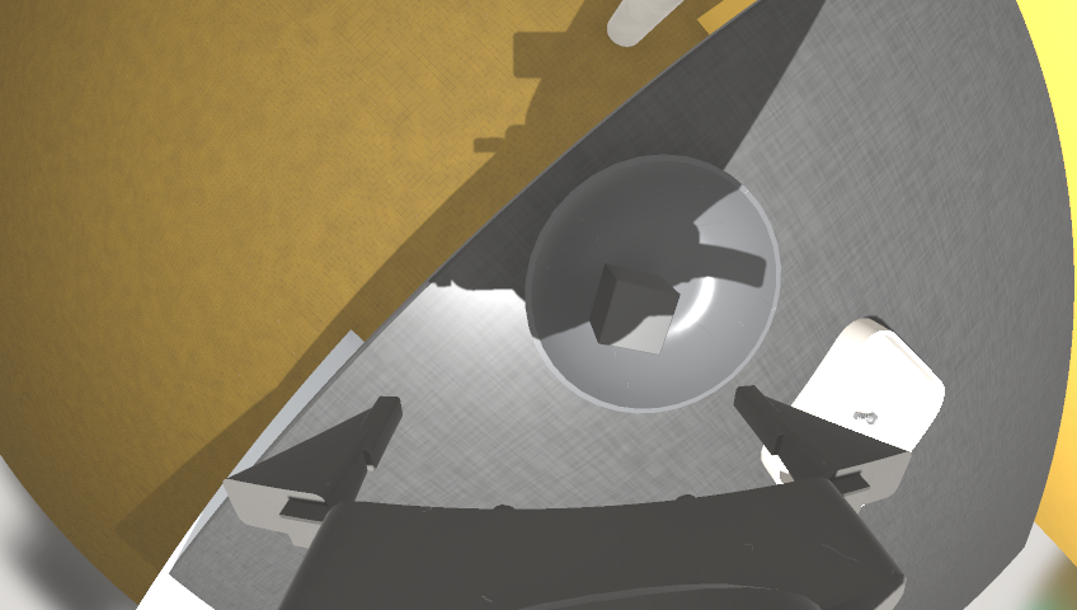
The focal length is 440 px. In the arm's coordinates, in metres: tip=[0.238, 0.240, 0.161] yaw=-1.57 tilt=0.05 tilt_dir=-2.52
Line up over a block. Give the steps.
Block: at (633, 309)
Going straight down, the gripper lands at: (552, 305)
Gap right in the image ~ 0.036 m
Gap up in the image ~ 0.004 m
Image right, in the arm's axes = (cos(yaw), sin(yaw)) = (cos(-1.57), sin(-1.57)) = (0.001, -1.000)
Image up, in the arm's axes = (-sin(yaw), cos(yaw)) = (1.000, 0.001)
Move = gap right * image right + gap up * image up = 0.036 * (0.001, -1.000) + 0.004 * (1.000, 0.001) = (0.004, -0.036) m
New position = tip + move = (0.238, 0.240) + (0.004, -0.036) = (0.242, 0.204) m
Length of the move = sqrt(0.004**2 + (-0.036)**2) = 0.036 m
Lined up before the move (within 0.02 m)? 0.036 >= 0.02, so no
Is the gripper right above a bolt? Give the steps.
Bolt: at (866, 417)
Going straight down, the gripper lands at: (552, 305)
Gap right in the image ~ 0.251 m
Gap up in the image ~ -0.105 m
Image right, in the arm's axes = (cos(yaw), sin(yaw)) = (cos(-1.57), sin(-1.57)) = (0.001, -1.000)
Image up, in the arm's axes = (-sin(yaw), cos(yaw)) = (1.000, 0.001)
Move = gap right * image right + gap up * image up = 0.251 * (0.001, -1.000) + (-0.105) * (1.000, 0.001) = (-0.105, -0.251) m
New position = tip + move = (0.238, 0.240) + (-0.105, -0.251) = (0.133, -0.011) m
Length of the move = sqrt((-0.105)**2 + (-0.251)**2) = 0.272 m
Lined up (within 0.02 m)? 0.272 >= 0.02, so no
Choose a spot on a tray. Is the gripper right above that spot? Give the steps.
Tray: at (869, 390)
Going straight down, the gripper lands at: (552, 305)
Gap right in the image ~ 0.251 m
Gap up in the image ~ -0.085 m
Image right, in the arm's axes = (cos(yaw), sin(yaw)) = (cos(-1.57), sin(-1.57)) = (0.001, -1.000)
Image up, in the arm's axes = (-sin(yaw), cos(yaw)) = (1.000, 0.001)
Move = gap right * image right + gap up * image up = 0.251 * (0.001, -1.000) + (-0.085) * (1.000, 0.001) = (-0.085, -0.251) m
New position = tip + move = (0.238, 0.240) + (-0.085, -0.251) = (0.153, -0.011) m
Length of the move = sqrt((-0.085)**2 + (-0.251)**2) = 0.265 m
Lined up (within 0.02 m)? 0.265 >= 0.02, so no
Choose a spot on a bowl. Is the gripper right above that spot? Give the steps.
Bowl: at (673, 243)
Going straight down, the gripper lands at: (552, 305)
Gap right in the image ~ 0.067 m
Gap up in the image ~ 0.028 m
Image right, in the arm's axes = (cos(yaw), sin(yaw)) = (cos(-1.57), sin(-1.57)) = (0.001, -1.000)
Image up, in the arm's axes = (-sin(yaw), cos(yaw)) = (1.000, 0.001)
Move = gap right * image right + gap up * image up = 0.067 * (0.001, -1.000) + 0.028 * (1.000, 0.001) = (0.028, -0.067) m
New position = tip + move = (0.238, 0.240) + (0.028, -0.067) = (0.266, 0.173) m
Length of the move = sqrt(0.028**2 + (-0.067)**2) = 0.073 m
Lined up (within 0.02 m)? 0.073 >= 0.02, so no
